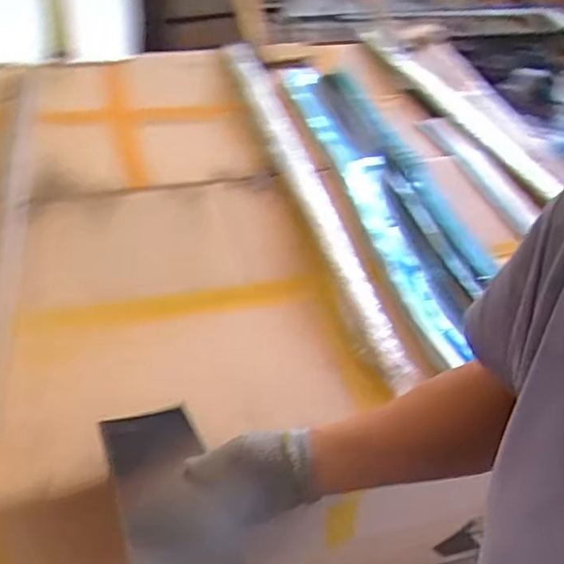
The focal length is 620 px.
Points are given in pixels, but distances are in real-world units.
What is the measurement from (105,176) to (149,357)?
1.477ft

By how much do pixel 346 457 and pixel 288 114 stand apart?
0.916m

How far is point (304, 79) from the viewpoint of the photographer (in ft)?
4.812

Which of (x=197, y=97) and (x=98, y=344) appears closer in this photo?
(x=98, y=344)

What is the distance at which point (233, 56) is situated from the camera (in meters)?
1.482

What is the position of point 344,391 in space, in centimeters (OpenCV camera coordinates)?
(8.1, 14.2, 80.3)

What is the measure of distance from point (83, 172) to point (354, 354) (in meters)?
0.651

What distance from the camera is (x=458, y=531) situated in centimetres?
131.3

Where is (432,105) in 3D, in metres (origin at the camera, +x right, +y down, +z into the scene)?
(0.366, -0.428, 1.505)

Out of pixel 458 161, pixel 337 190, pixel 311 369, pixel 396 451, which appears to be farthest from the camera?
pixel 458 161

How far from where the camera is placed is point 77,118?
1.250 meters

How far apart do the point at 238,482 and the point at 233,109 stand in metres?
0.929

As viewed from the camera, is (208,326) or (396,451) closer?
(396,451)

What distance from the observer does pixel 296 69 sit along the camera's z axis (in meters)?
1.505

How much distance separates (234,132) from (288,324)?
506 millimetres

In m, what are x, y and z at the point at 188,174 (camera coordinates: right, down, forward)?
(-0.181, -0.208, 1.188)

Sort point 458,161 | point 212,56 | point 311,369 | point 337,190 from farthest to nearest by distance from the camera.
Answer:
point 212,56 > point 458,161 > point 337,190 > point 311,369

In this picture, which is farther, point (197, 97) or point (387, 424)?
point (197, 97)

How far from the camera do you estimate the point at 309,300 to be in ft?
2.950

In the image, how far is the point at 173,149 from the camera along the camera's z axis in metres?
1.190

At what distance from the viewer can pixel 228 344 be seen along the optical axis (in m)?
0.861

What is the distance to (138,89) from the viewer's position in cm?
146.7

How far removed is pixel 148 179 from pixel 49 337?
1.384 ft
